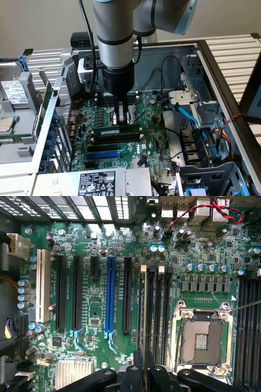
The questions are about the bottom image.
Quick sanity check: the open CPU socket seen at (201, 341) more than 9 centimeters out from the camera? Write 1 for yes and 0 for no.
1
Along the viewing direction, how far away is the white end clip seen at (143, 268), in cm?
18.2 centimeters
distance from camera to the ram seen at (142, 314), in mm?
202 millimeters
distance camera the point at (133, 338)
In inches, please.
8.0 inches
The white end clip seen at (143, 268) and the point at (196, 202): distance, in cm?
9.0 centimeters
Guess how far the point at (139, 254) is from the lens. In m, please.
0.200 meters
